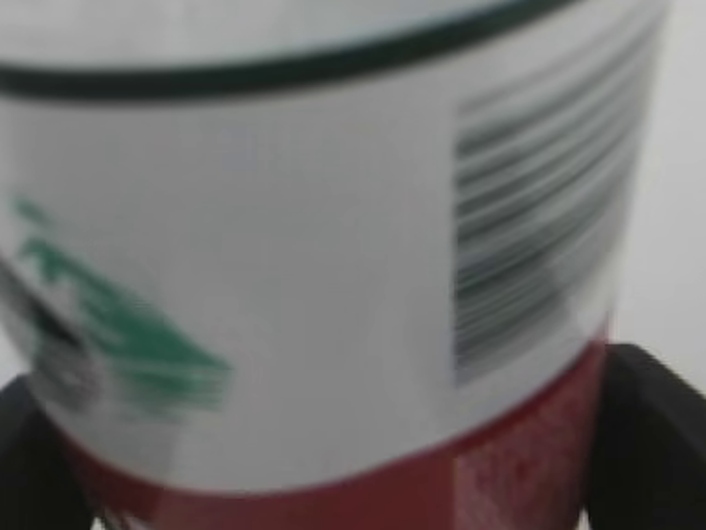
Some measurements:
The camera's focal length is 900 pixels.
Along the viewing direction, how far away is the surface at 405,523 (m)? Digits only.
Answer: 0.08
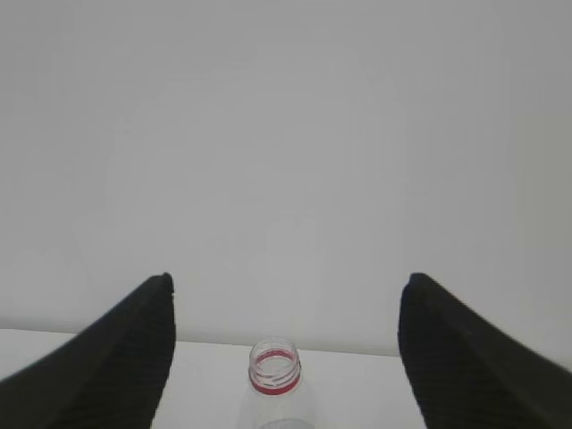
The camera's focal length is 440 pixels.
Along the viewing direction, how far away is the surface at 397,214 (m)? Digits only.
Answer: 0.46
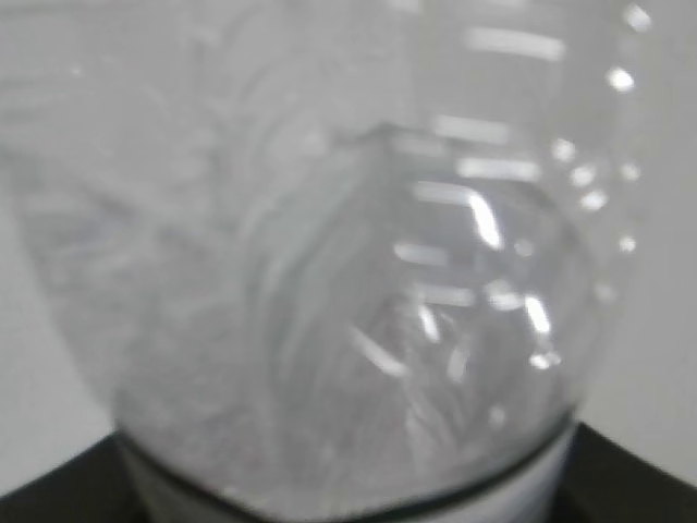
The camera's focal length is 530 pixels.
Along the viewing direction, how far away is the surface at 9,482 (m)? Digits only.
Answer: 0.23
